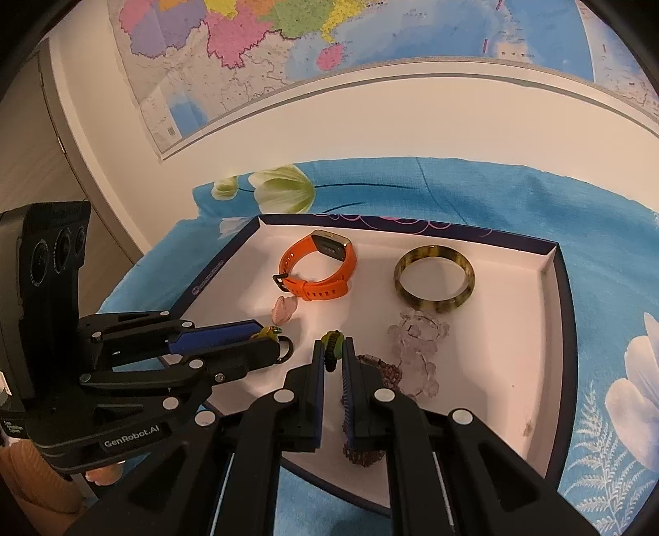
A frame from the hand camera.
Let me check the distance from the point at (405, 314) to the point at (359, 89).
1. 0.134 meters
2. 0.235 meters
2

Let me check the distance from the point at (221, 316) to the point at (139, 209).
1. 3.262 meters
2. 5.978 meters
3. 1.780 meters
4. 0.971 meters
4

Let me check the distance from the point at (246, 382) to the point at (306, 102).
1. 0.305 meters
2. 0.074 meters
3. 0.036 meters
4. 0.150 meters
1

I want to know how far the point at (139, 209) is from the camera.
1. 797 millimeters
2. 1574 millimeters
1

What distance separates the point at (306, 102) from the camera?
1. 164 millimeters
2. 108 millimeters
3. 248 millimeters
3

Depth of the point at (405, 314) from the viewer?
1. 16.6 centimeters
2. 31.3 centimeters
1

